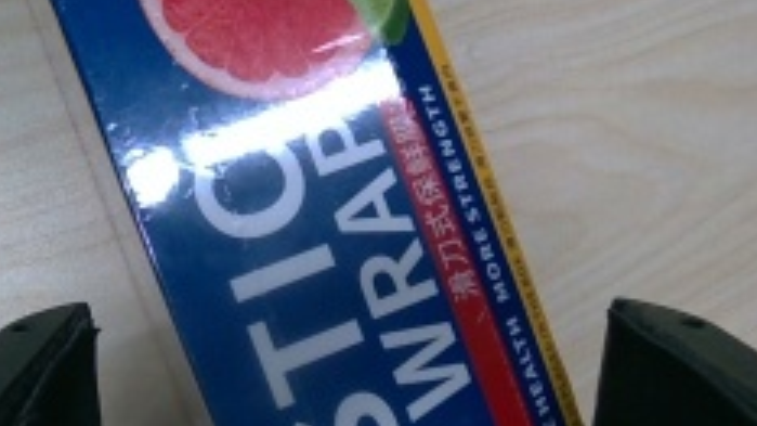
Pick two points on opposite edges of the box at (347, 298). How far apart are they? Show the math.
Real span ≈ 4.8 cm
Edges: (186, 359), (515, 236)
Span in the image = √((515 - 186)² + (359 - 236)²) = 351 px
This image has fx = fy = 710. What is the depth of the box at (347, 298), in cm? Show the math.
Distance = focal length · real span / span in the image = 710 · 4.8 / 351 = 9.7 cm
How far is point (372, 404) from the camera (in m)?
0.091
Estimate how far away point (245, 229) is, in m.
0.089
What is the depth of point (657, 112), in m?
0.170
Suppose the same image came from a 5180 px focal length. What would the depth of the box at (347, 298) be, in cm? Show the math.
Distance = focal length · real span / span in the image = 5180 · 4.8 / 351 = 70.8 cm
